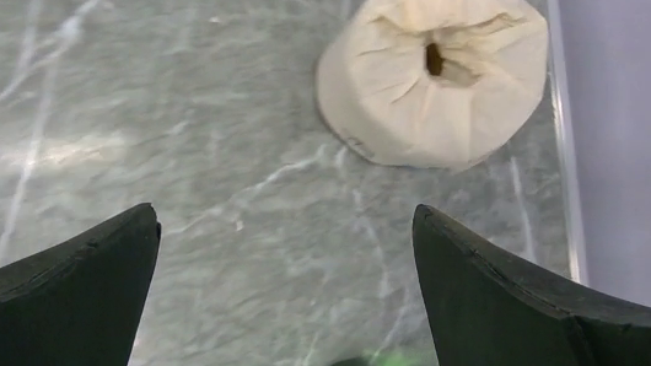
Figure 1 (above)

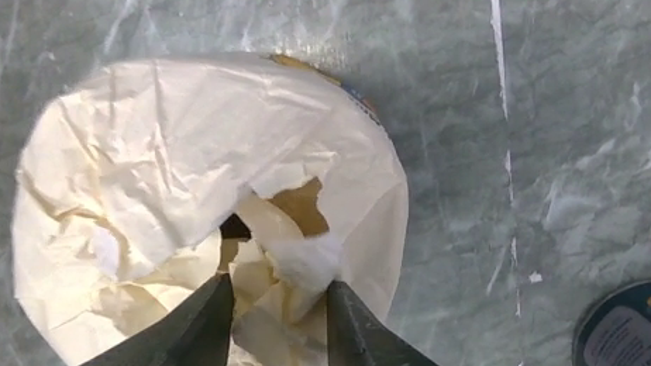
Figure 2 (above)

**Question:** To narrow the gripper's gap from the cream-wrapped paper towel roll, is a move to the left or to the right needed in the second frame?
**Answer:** Left.

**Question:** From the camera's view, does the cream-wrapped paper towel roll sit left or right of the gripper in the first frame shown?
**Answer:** Right.

